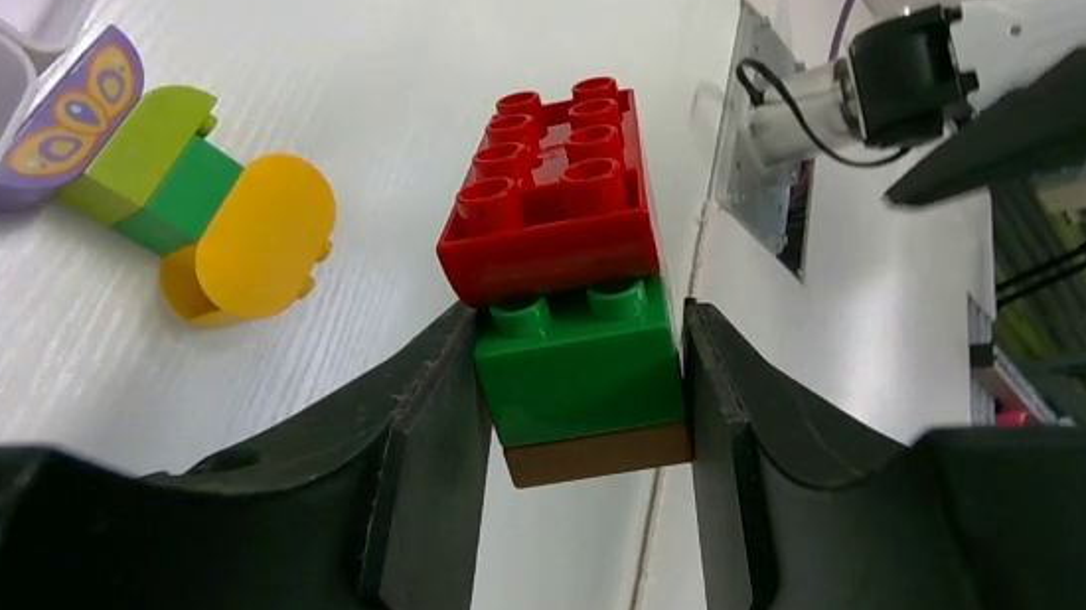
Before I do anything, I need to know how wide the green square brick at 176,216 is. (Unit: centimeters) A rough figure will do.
2 centimeters
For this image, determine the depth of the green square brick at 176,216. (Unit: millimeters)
248 millimeters
